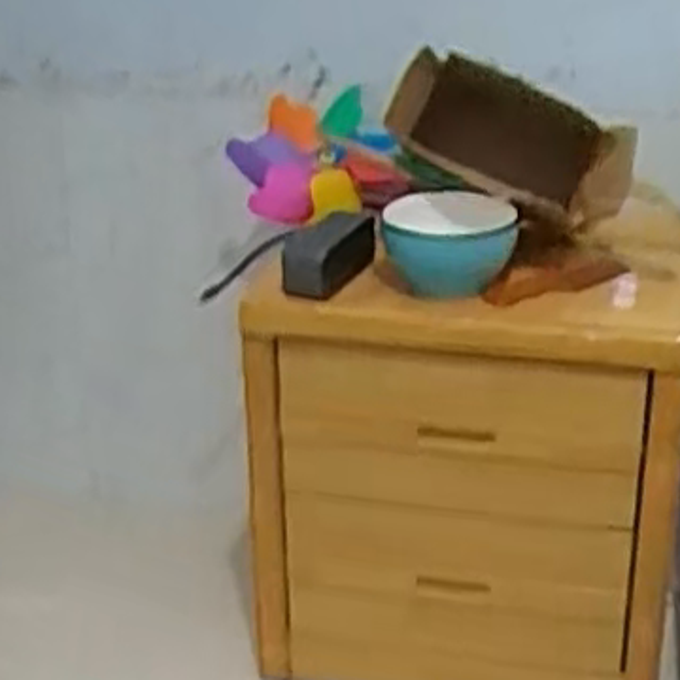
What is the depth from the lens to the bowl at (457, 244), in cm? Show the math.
Edge pixels: (379, 233), (518, 233)
Actual size across the view ≈ 13.9 cm
Size in pixels = 518 - 379 = 139 px
Focal length ≈ 1220 px
Depth = focal length * actual size / size in pixels = 1220 * 13.9 / 139 = 122.0 cm
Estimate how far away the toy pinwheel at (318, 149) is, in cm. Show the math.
Edge pixels: (247, 203), (394, 142)
Actual size across the view ≈ 17.6 cm
Size in pixels = sqrt((394 - 247)^2 + (203 - 142)^2) = 159 px
Depth = focal length * actual size / size in pixels = 1220 * 17.6 / 159 = 135.0 cm
